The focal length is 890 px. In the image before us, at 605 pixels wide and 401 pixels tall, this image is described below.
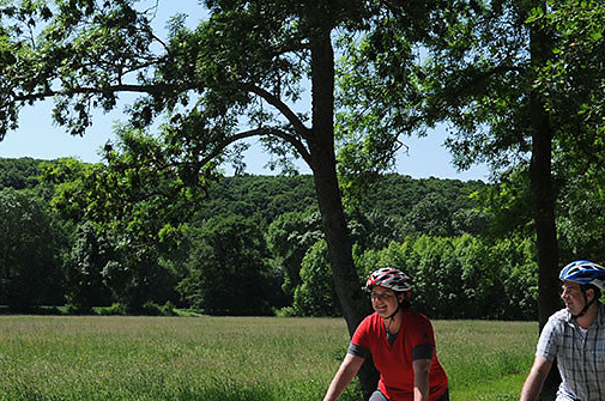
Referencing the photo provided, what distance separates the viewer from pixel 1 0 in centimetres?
1574

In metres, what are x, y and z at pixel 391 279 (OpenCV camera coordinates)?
(0.57, 0.51, 5.66)

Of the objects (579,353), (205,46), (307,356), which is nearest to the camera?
(579,353)

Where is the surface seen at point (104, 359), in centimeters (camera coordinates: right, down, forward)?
(-528, 427, 2386)

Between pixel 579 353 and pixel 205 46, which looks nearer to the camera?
pixel 579 353

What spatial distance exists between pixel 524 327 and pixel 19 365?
1829 inches

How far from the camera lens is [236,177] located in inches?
684

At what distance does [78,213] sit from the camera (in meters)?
17.3

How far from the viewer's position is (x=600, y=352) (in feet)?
17.9

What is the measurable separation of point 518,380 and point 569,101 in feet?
33.3

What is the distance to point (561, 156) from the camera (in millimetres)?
19480

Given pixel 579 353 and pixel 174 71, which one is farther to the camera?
pixel 174 71

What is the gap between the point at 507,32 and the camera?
16.8 meters

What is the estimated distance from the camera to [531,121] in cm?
1693

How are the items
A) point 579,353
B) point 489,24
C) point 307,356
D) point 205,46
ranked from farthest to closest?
point 307,356
point 489,24
point 205,46
point 579,353

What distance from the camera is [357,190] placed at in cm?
1892

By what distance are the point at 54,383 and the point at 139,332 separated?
101ft

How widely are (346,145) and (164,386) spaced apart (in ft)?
21.4

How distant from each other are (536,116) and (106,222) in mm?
8429

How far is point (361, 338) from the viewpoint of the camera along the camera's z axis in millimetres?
5885

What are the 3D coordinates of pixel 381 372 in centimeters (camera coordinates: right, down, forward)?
(54, 118, 602)

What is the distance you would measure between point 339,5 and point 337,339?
27.3 meters

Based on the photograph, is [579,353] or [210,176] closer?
[579,353]
